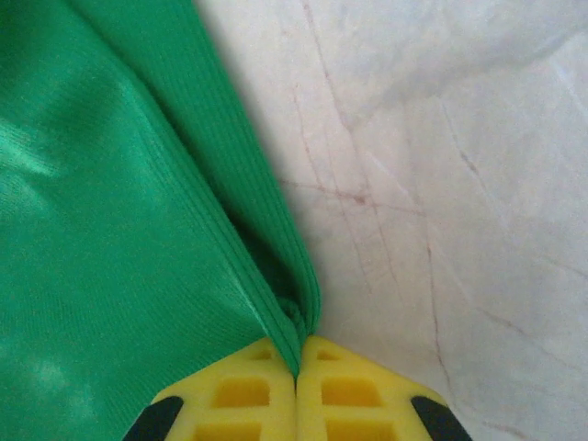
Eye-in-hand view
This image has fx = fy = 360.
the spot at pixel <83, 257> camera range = 11.4 centimetres
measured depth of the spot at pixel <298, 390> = 6.5 centimetres
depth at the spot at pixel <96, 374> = 12.4 centimetres
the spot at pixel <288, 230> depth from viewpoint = 8.9 centimetres
